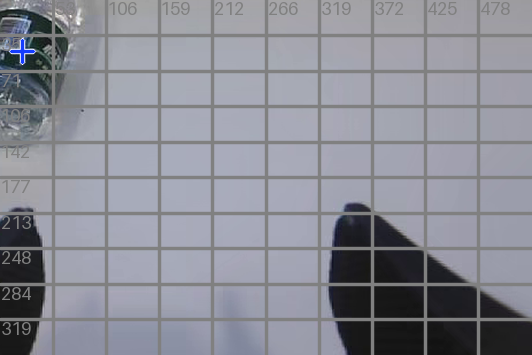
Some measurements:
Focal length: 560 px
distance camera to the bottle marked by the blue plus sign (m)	0.383
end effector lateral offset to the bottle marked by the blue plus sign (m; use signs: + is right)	-0.104
